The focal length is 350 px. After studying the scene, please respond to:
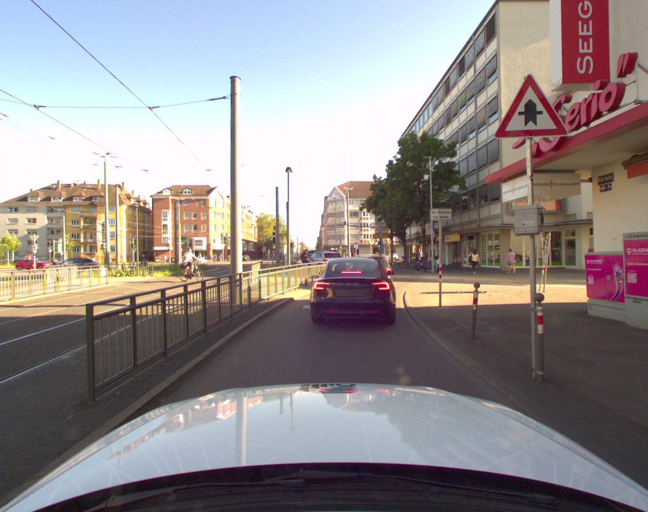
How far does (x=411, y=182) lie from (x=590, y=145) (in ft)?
70.5

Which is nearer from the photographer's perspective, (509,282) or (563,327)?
(563,327)

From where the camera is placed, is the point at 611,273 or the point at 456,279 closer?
the point at 611,273

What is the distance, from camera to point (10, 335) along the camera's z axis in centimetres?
634

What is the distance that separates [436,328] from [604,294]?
12.2 ft

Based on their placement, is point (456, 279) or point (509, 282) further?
point (456, 279)

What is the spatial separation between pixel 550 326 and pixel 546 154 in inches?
134

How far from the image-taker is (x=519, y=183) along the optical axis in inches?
333

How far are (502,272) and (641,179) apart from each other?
17.7m

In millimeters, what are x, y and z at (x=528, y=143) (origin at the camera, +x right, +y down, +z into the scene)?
(2460, -1342, 4163)

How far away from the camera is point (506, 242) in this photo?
2521cm

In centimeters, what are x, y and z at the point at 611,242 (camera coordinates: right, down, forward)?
(623, -29, 751)

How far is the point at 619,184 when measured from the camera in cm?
724

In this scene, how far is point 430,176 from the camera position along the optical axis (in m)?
26.6

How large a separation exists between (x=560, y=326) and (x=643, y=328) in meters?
1.24

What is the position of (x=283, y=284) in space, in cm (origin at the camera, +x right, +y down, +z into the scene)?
(-137, 96, 1187)

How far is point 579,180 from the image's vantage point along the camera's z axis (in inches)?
372

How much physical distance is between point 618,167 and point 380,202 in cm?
2724

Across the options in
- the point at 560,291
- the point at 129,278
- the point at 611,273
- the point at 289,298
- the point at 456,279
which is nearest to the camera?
the point at 611,273

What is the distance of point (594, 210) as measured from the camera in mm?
7883

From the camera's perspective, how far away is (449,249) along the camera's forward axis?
1421 inches

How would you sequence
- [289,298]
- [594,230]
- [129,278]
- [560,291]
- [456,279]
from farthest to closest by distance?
1. [129,278]
2. [456,279]
3. [560,291]
4. [289,298]
5. [594,230]

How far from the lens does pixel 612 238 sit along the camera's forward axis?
747 centimetres
